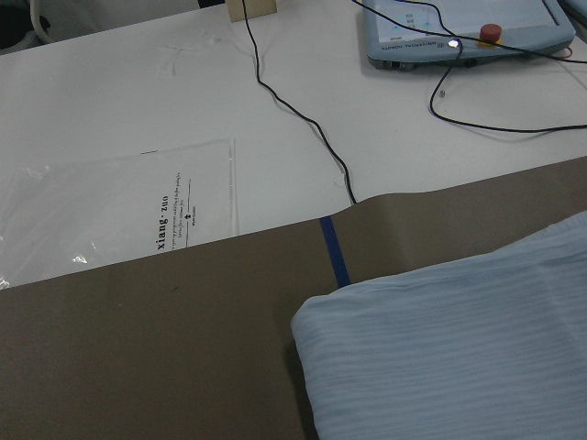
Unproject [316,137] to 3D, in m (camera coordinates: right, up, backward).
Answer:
(0.032, 0.118, -0.595)

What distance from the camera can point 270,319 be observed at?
32.2 cm

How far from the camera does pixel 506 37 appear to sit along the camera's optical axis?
2.041 feet

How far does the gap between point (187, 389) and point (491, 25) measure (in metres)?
0.622

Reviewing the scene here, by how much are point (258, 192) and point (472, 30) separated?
0.416 m

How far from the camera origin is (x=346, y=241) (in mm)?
355

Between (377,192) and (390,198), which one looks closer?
(390,198)

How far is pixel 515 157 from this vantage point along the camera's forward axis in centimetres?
52.7

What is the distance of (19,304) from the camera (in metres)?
0.362

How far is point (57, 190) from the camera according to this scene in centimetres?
59.8

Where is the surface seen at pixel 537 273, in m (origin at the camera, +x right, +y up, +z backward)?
(0.180, -0.038, -0.316)

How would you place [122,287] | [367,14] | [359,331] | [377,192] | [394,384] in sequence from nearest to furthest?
[394,384]
[359,331]
[122,287]
[377,192]
[367,14]

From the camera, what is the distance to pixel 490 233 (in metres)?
0.342

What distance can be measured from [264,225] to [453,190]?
22.5 centimetres

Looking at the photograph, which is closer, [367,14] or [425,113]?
[425,113]

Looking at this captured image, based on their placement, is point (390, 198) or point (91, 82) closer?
point (390, 198)

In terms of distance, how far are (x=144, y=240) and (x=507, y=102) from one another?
517 millimetres

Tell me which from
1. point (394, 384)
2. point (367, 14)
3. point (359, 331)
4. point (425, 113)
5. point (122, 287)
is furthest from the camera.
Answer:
point (367, 14)

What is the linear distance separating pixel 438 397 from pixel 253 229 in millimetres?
294

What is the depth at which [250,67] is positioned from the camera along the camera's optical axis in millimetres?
724

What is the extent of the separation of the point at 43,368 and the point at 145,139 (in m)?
0.397

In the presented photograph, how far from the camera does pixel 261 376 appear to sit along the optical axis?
0.975 feet

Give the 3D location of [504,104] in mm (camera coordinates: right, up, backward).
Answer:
(290, 162, -585)
